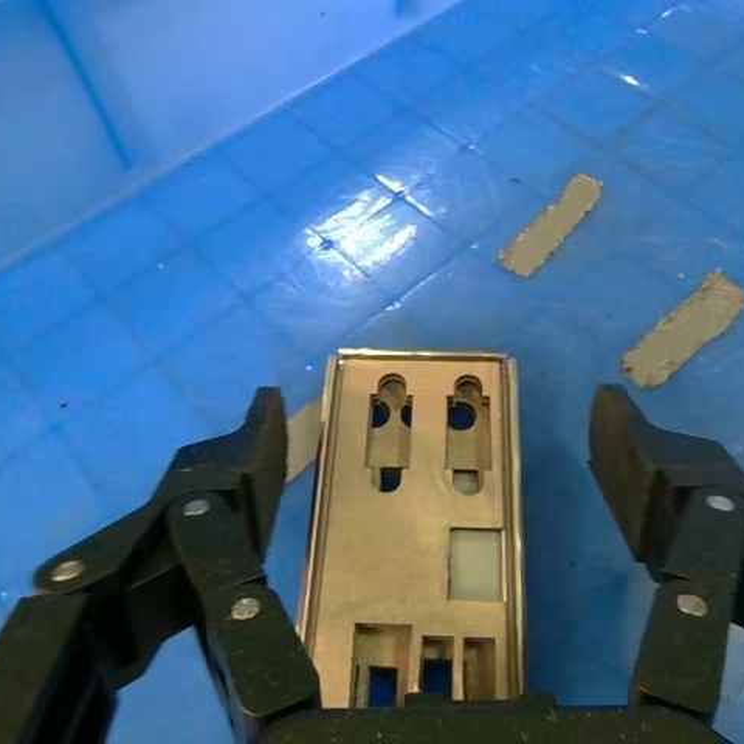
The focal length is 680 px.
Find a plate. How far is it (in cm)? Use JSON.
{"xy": [417, 512], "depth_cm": 15.9}
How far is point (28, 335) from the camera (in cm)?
20.3
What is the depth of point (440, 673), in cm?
14.7
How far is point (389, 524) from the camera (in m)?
0.158
